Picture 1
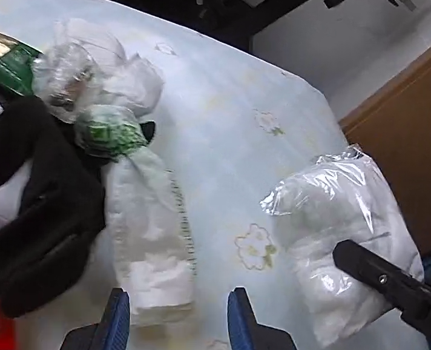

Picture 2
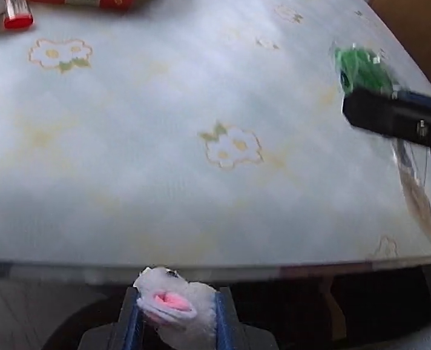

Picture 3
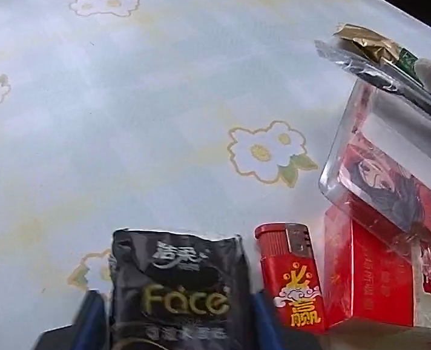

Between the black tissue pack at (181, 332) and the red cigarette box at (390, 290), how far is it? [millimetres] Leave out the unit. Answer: 82
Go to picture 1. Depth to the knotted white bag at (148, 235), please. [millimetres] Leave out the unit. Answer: 195
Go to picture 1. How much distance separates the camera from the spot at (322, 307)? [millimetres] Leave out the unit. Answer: 214
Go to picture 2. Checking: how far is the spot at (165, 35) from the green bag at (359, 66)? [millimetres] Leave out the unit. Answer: 184
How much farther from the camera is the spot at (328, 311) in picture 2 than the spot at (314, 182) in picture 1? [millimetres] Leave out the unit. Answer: 549
